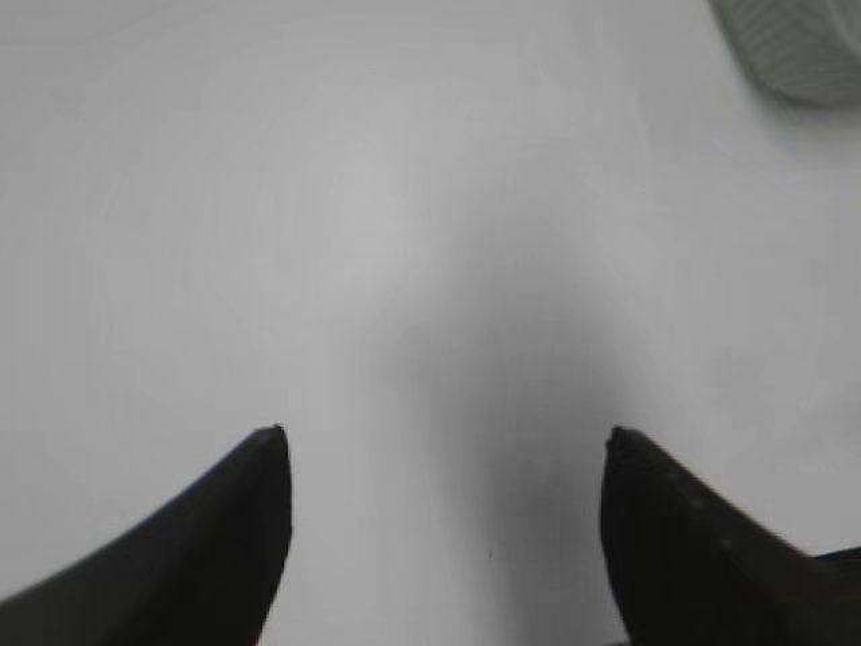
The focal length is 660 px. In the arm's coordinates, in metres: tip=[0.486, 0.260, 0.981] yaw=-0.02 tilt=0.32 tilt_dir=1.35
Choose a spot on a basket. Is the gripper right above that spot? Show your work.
Basket: at (794, 46)
Spot straight below the gripper: (409, 343)
Offset right in the picture ≈ 0.148 m
Offset up in the picture ≈ 0.125 m
Picture right, in the arm's axes = (cos(yaw), sin(yaw)) = (cos(-0.02), sin(-0.02)) = (1.000, -0.020)
Picture up, in the arm's axes = (-sin(yaw), cos(yaw)) = (0.020, 1.000)
Move = offset right * picture right + offset up * picture up = 0.148 * (1.000, -0.020) + 0.125 * (0.020, 1.000) = (0.150, 0.122) m
Target = tip + move = (0.486, 0.260) + (0.150, 0.122) = (0.636, 0.382) m
Length of the move = sqrt(0.150^2 + 0.122^2) = 0.193 m
Lined up (within 0.02 m)? 0.193 >= 0.02, so no
